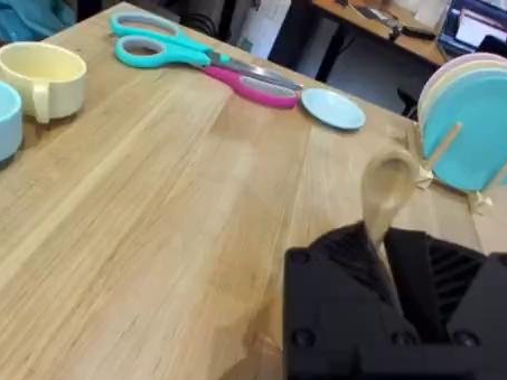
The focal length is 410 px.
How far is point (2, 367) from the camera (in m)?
0.179
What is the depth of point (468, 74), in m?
0.393
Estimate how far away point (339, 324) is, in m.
0.128
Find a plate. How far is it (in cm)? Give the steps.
Position in the image: (336, 111)
Edges: (303, 94), (363, 124)
Span in pixels = √((363 - 303)² + (124 - 94)²) = 67 px
True span ≈ 7.6 cm
Depth = focal length · true span / span in pixels = 410 · 7.6 / 67 = 46.5 cm
